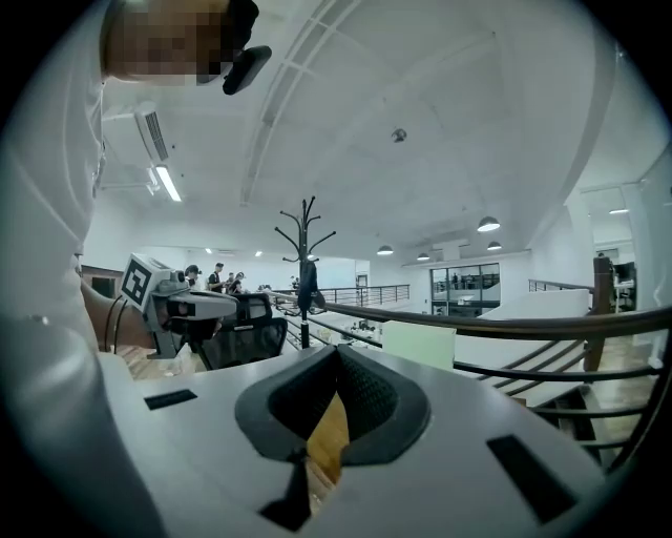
For my depth test, please say which of the coat stand at x=306, y=276 and the spot at x=324, y=170 is the farther object.
Answer: The spot at x=324, y=170
closest to cam between the spot at x=464, y=160 and the spot at x=231, y=228?
Answer: The spot at x=464, y=160
Is the spot at x=360, y=276 nearer than 5 m to the camera or not? Reply YES or NO.
Answer: NO
What's the depth of the spot at x=330, y=213 in this frame (m)?
Answer: Approx. 4.99 m
